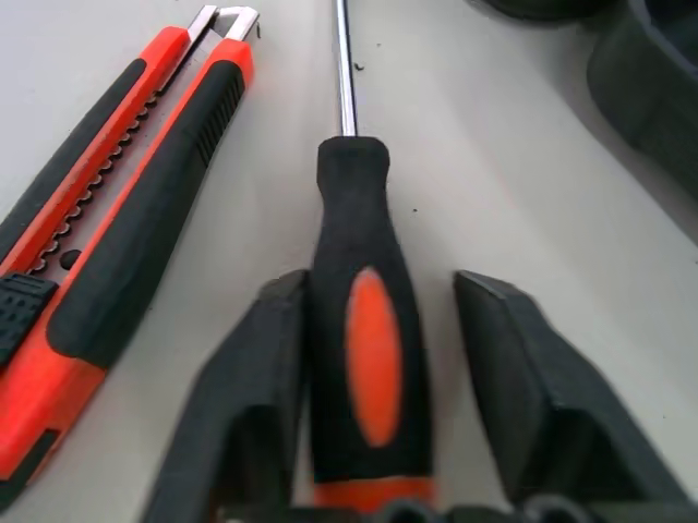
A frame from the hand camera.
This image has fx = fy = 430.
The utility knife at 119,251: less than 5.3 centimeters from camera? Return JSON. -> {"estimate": false}
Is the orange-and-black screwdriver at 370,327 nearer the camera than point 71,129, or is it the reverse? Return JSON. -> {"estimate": "orange-and-black screwdriver at 370,327"}
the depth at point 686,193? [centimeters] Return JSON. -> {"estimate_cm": 11.3}
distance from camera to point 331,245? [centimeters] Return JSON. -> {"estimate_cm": 9.4}
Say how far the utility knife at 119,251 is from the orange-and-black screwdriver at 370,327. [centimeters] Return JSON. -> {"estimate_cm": 5.3}
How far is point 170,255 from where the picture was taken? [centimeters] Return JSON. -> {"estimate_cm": 10.0}
